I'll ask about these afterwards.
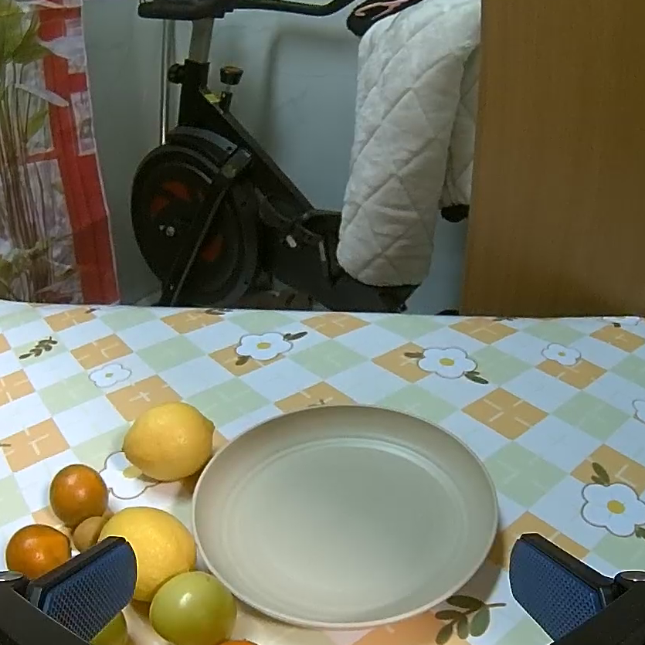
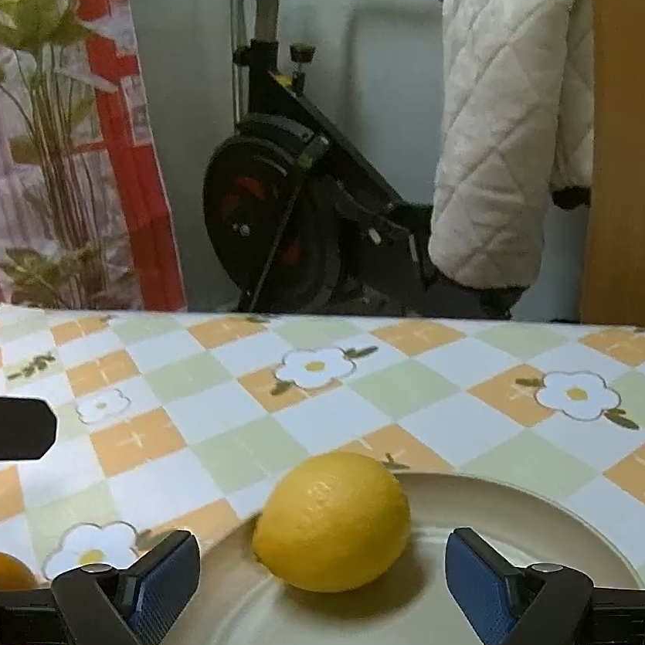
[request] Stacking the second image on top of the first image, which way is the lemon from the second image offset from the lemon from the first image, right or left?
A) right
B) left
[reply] A
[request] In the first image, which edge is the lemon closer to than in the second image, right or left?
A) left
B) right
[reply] A
